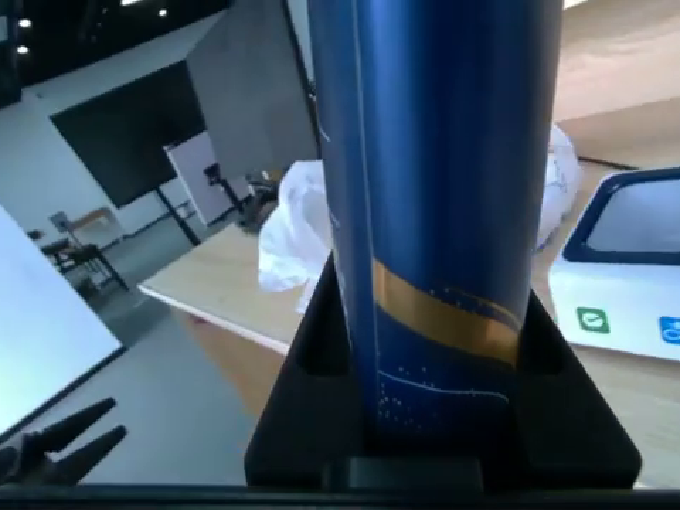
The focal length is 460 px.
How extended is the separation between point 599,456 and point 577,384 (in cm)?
1.4

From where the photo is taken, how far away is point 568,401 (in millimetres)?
72

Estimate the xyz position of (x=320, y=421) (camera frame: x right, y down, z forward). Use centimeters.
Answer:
(-0.3, 2.6, 7.2)

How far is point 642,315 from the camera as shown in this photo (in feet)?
0.856

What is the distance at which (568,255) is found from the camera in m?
0.297

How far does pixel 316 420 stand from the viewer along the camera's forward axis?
0.072 meters

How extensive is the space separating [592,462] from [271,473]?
46 millimetres

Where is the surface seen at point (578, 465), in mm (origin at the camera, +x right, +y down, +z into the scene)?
(34, 30, 62)

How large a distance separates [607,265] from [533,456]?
0.250m

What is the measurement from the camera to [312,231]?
0.499m

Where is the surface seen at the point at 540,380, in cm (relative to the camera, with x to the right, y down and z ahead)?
(3.4, 2.2, 7.6)

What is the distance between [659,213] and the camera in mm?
290

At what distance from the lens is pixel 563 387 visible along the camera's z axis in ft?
0.245

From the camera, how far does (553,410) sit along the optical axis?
0.071 meters

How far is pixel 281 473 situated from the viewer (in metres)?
0.064
